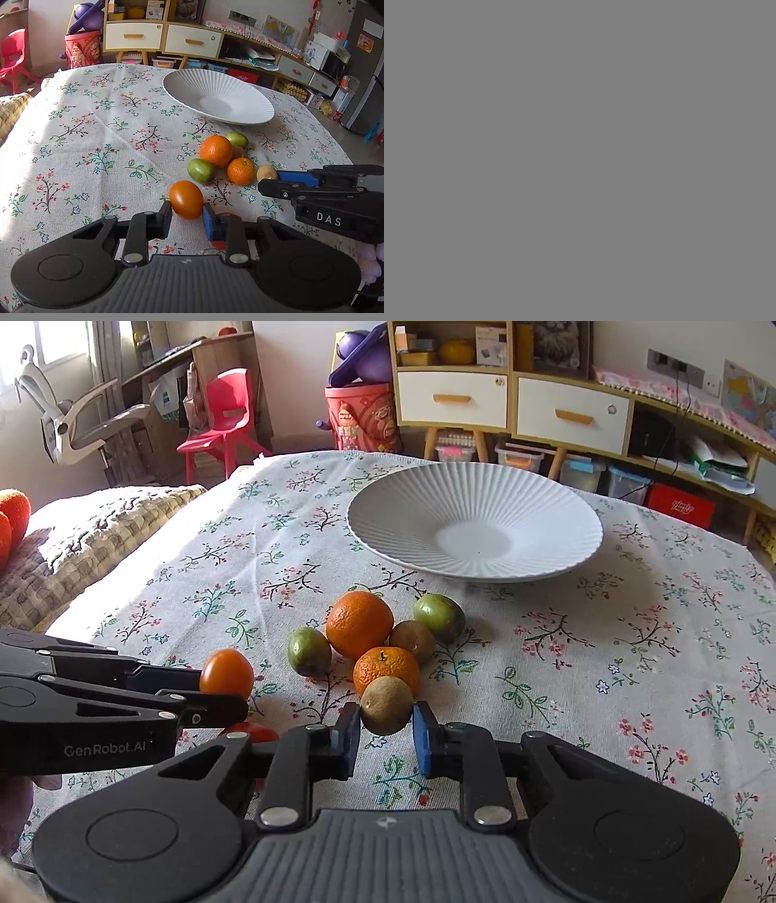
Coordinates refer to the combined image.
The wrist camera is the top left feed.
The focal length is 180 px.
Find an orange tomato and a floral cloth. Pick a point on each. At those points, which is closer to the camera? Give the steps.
Orange tomato: at (185, 199), depth ≈ 14.4 cm
Floral cloth: at (96, 135), depth ≈ 22.5 cm
Comparison: 14.4 < 22.5
Closer to the camera: orange tomato
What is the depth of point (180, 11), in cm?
94.5
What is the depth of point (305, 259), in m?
0.051
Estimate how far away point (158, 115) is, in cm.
27.4
